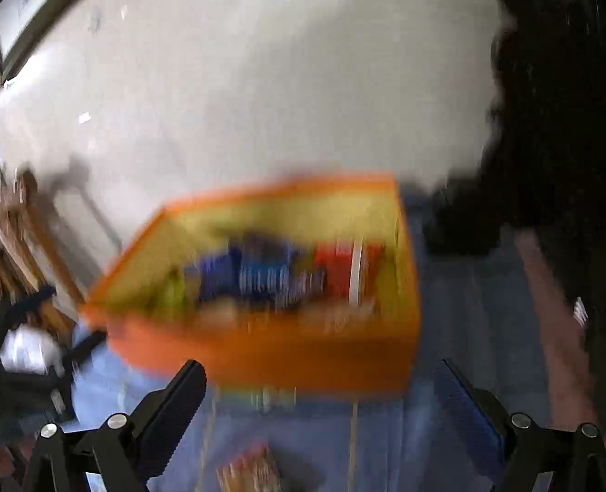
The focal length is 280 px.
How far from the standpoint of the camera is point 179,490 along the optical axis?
0.692ft

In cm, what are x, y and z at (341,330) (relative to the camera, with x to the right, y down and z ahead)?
(2.5, 5.6, 18.2)

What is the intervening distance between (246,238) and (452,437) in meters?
0.352

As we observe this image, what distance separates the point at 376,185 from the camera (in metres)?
0.315

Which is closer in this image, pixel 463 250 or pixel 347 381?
pixel 347 381

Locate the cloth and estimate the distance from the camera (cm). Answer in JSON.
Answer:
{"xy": [412, 451], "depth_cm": 20.7}

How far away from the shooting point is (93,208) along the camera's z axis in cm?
51.4

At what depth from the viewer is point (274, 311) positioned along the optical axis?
0.315 metres

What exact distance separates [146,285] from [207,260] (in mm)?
98

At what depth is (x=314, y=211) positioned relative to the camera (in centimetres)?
35.2

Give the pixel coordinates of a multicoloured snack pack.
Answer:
(255, 479)

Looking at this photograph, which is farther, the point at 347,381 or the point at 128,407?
the point at 128,407

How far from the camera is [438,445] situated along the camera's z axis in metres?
0.204

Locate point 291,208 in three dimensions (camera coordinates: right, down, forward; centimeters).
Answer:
(-1.5, -4.7, 35.5)

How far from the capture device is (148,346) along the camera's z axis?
0.235 m

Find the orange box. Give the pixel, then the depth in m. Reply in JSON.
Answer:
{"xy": [274, 350], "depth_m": 0.203}

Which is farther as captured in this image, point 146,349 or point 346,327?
point 146,349

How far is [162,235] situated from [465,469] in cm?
46.6

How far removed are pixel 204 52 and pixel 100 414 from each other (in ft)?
1.702

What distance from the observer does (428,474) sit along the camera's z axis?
0.185 meters
